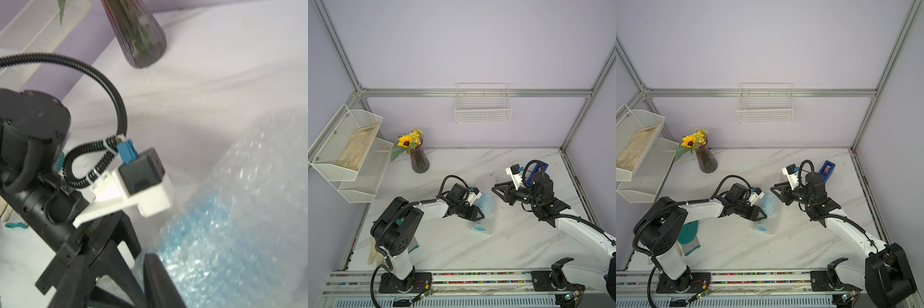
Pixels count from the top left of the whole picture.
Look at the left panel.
- What's the distance to the point at x=228, y=11 from the camera position, in centimetres? Round it. Say it as you would aloud.
- Fifty centimetres
- The point at x=255, y=51 is how far from the camera, in centimetres? Round it. Say it as you would aloud.
- Forty centimetres
- Compute the depth of the point at x=155, y=59 in camera coordinates. Answer in centimetres. Round it. Say it as you would aloud.
- Fifty-two centimetres
